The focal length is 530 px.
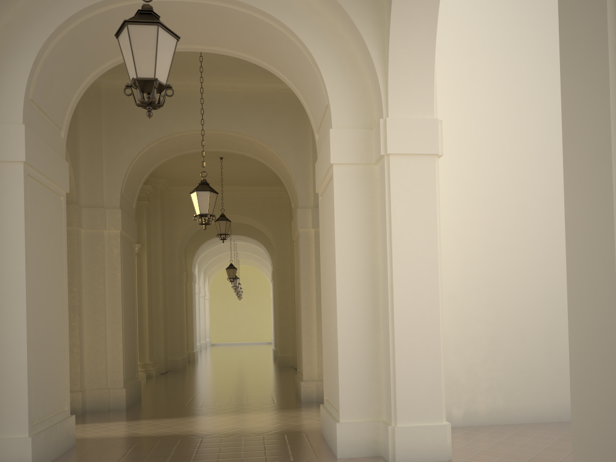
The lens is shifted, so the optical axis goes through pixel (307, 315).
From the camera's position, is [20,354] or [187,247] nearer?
[20,354]

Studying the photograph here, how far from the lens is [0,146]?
5.99 metres

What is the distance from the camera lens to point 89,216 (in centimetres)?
1034

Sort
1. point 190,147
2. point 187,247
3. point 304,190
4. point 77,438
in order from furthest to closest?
point 187,247 > point 190,147 > point 304,190 > point 77,438

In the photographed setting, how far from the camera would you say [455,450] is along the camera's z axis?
656cm

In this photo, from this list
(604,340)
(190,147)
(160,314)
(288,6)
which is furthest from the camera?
(160,314)

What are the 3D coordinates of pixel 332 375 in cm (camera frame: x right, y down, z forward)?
(32, 80, 692)

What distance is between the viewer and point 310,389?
35.6 ft

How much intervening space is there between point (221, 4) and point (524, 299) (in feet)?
19.5

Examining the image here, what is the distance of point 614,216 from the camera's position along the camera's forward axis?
231 centimetres

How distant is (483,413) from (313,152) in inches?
243

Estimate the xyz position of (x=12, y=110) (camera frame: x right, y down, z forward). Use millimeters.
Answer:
(-3389, -2344, 6050)

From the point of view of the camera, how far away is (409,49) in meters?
6.05

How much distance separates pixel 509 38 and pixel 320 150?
3730mm

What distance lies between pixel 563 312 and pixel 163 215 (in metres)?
14.2

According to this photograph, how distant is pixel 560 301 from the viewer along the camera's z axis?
8220 millimetres

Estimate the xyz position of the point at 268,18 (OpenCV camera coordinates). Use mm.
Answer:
(-490, -3682, 6551)

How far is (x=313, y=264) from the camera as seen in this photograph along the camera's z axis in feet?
35.9

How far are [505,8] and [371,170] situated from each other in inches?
163

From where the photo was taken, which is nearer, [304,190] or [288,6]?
[288,6]

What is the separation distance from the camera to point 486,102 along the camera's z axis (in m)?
8.14

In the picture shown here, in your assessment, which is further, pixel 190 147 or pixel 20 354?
pixel 190 147

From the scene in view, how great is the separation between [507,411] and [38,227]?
705 cm
